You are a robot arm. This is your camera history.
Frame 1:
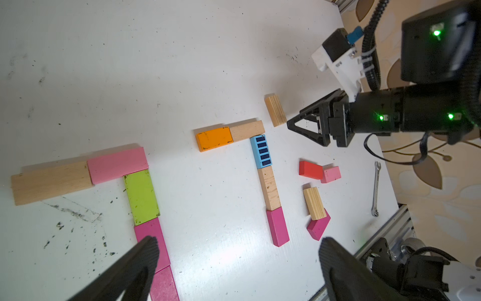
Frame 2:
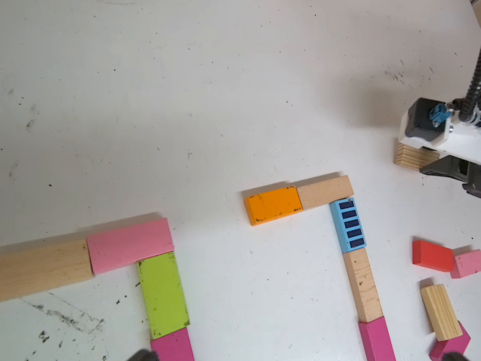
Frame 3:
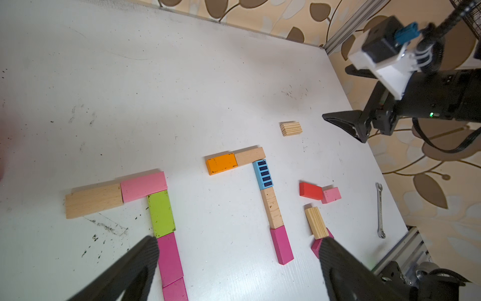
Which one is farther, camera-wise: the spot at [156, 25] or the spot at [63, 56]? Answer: spot at [156, 25]
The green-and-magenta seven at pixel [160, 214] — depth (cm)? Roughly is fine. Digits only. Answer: 25
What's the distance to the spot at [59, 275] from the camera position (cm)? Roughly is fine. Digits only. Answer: 20
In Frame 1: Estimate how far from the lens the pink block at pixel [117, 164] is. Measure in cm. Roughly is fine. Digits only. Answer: 21
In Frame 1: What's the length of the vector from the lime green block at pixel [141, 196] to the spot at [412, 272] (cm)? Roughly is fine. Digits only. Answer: 52
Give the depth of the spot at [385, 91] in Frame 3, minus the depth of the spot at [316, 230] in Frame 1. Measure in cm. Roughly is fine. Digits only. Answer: -8
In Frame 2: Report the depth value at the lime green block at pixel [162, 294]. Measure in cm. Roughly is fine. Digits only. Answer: 25
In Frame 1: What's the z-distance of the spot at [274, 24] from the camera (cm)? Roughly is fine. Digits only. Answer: 42
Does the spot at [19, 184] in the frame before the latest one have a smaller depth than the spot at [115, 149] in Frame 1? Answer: No
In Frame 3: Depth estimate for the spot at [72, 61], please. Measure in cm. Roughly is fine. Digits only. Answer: 28
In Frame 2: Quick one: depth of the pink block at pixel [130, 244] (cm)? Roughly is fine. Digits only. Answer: 26
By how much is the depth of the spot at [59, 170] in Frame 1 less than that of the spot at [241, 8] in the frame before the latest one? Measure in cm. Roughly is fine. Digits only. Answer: 21
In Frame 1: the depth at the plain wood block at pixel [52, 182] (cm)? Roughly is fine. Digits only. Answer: 18
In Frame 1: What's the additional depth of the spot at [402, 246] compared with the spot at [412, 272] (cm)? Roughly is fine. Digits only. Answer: 16
